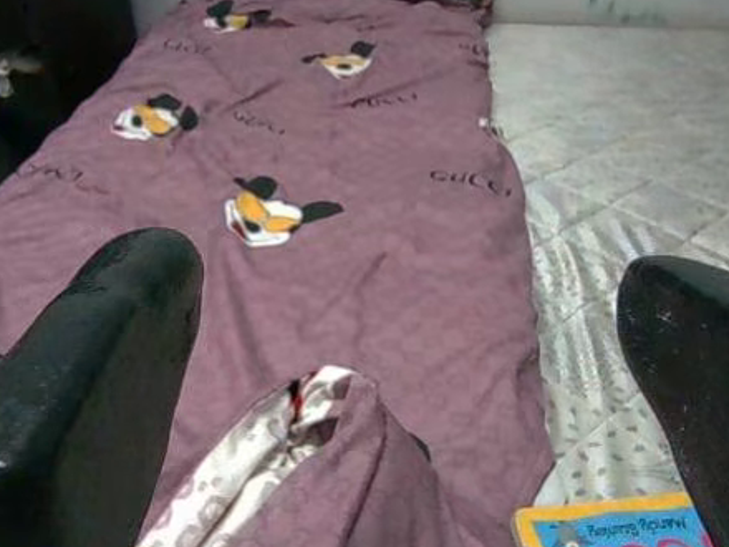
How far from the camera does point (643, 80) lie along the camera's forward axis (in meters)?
1.089

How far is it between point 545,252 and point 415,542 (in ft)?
1.295

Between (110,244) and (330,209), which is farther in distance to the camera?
(330,209)

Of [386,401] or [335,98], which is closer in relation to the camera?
[386,401]

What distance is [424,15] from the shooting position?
1.207 meters

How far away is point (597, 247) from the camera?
708 mm

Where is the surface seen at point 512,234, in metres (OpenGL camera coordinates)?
(0.156, 0.042, -0.702)

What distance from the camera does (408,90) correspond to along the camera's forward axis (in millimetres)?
983

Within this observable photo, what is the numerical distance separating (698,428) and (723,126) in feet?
3.323

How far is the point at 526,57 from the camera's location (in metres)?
1.188

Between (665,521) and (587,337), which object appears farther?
(587,337)

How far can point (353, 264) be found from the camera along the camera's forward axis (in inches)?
25.83

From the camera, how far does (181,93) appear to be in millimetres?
987

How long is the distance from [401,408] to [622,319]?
41.7 centimetres

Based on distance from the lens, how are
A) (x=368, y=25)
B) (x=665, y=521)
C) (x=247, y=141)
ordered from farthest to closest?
(x=368, y=25) → (x=247, y=141) → (x=665, y=521)

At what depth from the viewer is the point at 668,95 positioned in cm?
104.2

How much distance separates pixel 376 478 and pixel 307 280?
0.940ft

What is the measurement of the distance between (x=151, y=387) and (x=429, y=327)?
502mm

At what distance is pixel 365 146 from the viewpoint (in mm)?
852

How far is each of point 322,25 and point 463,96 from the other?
15.10 inches

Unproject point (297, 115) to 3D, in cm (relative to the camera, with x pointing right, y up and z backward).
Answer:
(-9.5, 22.5, -93.4)

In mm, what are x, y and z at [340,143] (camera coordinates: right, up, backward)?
(-31, 171, -864)

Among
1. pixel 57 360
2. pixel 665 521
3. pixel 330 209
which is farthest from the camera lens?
pixel 330 209
